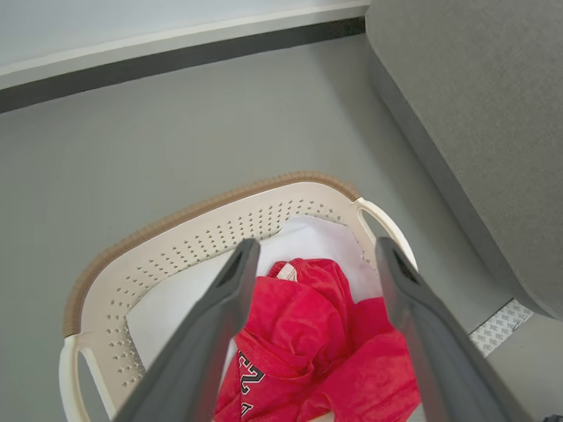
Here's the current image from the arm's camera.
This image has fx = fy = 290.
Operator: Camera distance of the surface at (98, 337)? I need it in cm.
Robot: 25.7 centimetres
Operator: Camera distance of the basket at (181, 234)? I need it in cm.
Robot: 29.8 centimetres
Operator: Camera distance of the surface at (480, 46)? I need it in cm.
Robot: 29.9 centimetres
